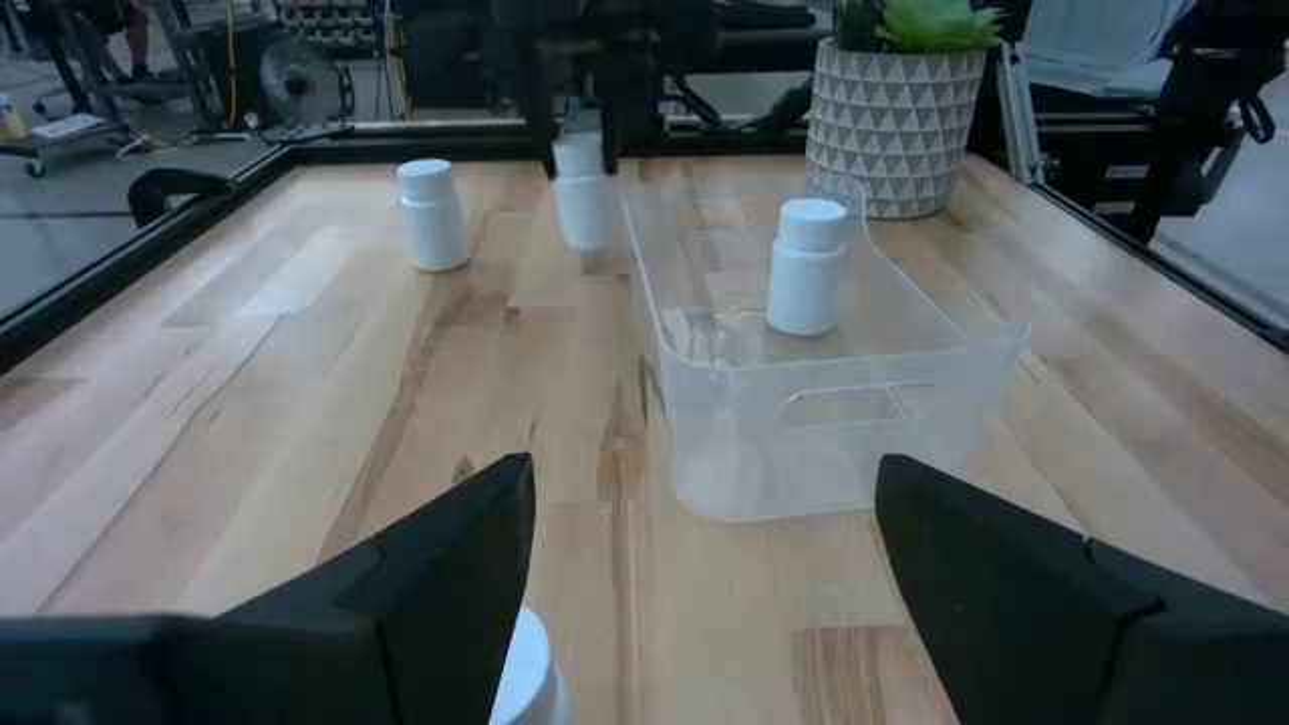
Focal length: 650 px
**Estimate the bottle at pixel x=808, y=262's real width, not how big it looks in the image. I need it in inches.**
1.7 inches.

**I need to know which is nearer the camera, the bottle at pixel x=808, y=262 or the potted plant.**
The bottle.

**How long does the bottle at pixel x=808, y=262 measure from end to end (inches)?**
3.3 inches.

